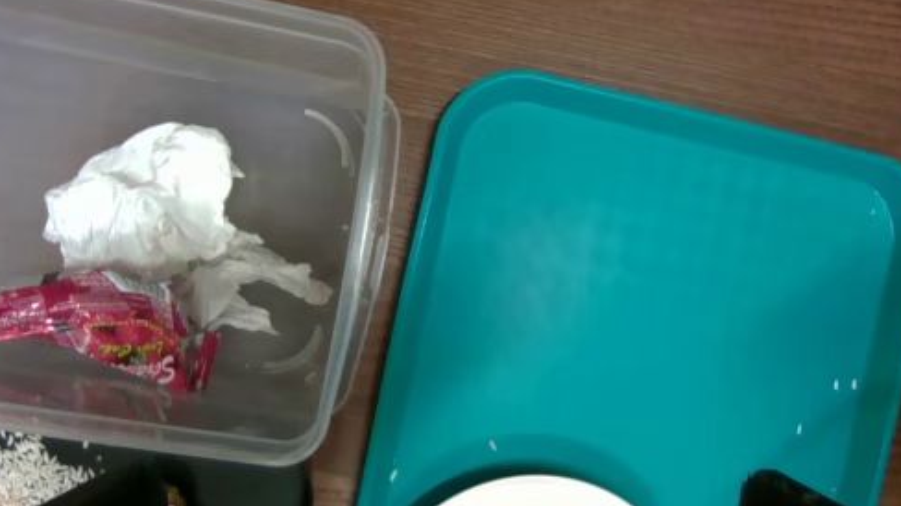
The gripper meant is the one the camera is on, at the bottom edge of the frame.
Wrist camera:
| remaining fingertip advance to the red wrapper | 178 mm |
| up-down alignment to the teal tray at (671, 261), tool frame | 75 mm down |
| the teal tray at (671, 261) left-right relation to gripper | right |
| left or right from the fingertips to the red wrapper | left |
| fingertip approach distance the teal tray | 256 mm |
